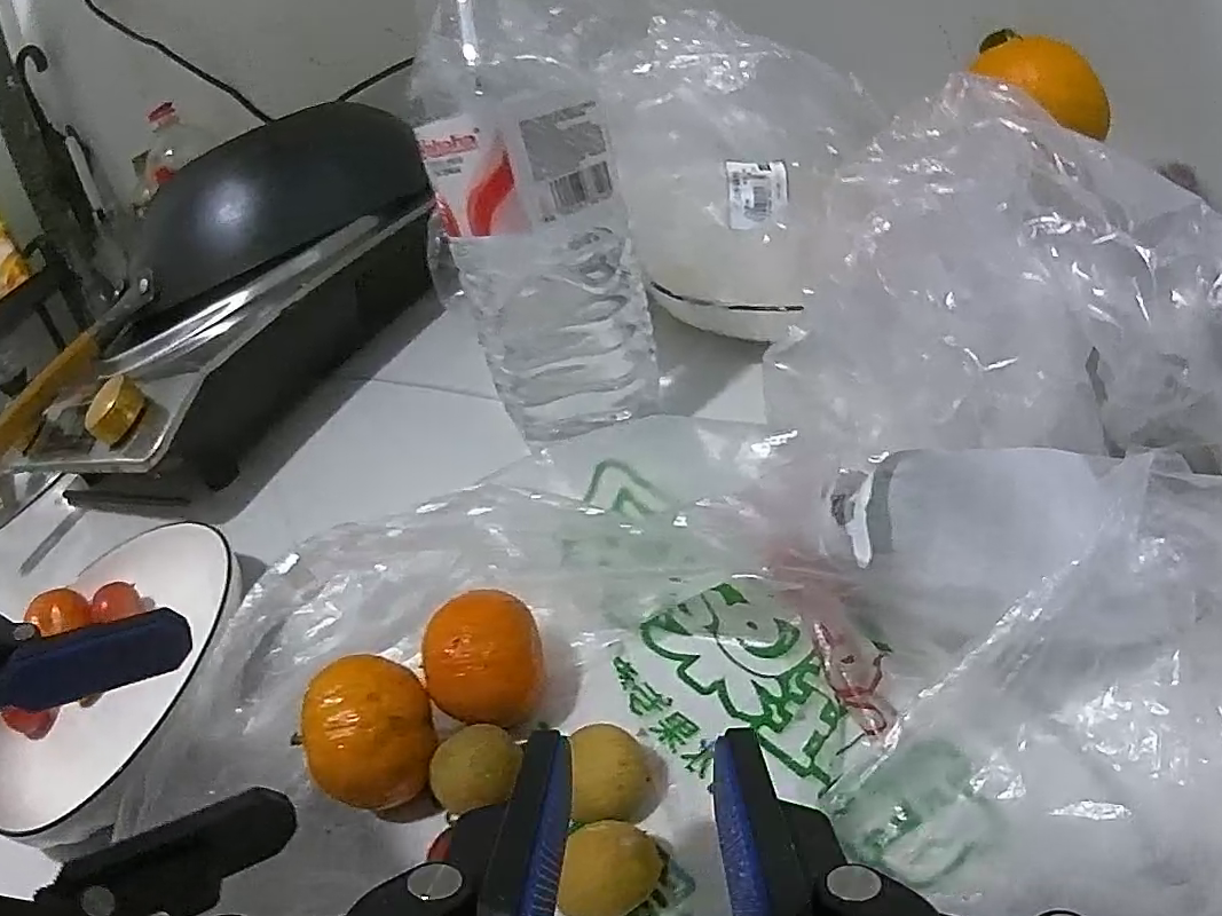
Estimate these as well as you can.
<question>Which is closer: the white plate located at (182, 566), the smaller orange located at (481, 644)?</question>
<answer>smaller orange</answer>
